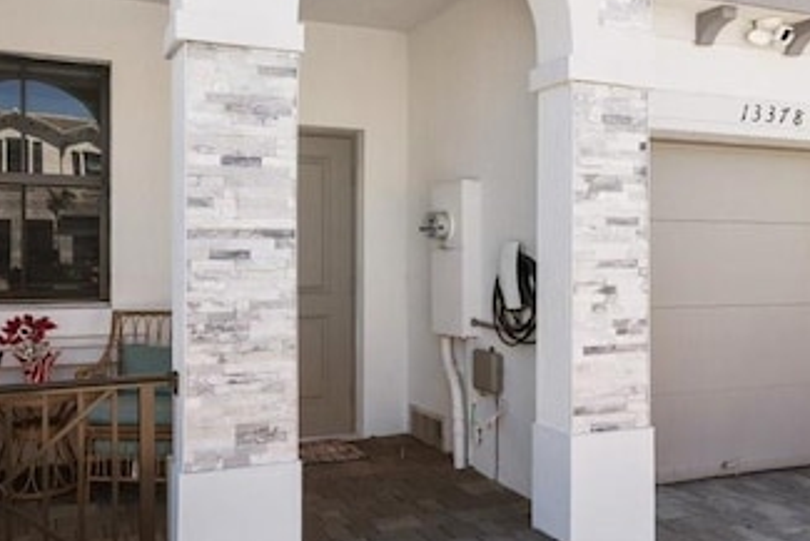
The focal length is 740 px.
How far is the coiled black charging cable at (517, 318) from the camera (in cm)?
411.7
